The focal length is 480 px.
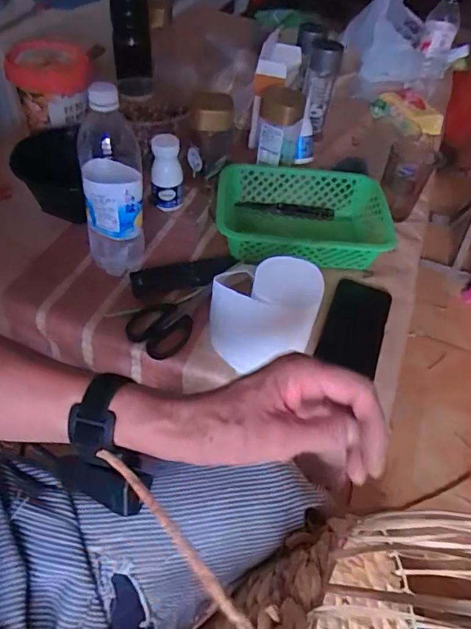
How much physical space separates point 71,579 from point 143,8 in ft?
2.93

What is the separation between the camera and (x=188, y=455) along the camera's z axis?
1.045 ft

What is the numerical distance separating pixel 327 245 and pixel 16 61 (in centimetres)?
56.5

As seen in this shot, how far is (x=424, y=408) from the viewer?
41.48 inches

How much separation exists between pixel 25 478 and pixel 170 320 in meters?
0.24

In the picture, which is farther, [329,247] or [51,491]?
[329,247]

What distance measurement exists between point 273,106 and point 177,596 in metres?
0.65

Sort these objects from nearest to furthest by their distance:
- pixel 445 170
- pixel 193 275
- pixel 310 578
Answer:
pixel 310 578
pixel 193 275
pixel 445 170

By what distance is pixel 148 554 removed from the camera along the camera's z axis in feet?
1.33

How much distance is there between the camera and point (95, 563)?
0.40 metres

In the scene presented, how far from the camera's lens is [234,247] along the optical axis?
2.159 feet

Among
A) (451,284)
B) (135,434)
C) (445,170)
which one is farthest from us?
(445,170)

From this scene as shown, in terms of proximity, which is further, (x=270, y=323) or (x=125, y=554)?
(x=270, y=323)

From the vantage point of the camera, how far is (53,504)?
16.29 inches

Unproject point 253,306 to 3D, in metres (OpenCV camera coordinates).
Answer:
(0.018, -0.008, 0.481)

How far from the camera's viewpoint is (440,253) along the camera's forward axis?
4.828ft

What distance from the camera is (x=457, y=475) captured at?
3.122ft

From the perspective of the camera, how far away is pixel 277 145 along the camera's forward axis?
77.2 centimetres

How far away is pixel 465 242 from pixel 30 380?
1.35 metres

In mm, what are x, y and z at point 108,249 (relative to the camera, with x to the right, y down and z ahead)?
(-174, -89, 660)

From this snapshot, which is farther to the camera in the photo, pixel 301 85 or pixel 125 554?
pixel 301 85

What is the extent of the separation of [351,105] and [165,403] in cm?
93.2

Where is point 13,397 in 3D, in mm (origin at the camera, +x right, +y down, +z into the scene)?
(-158, 59, 342)
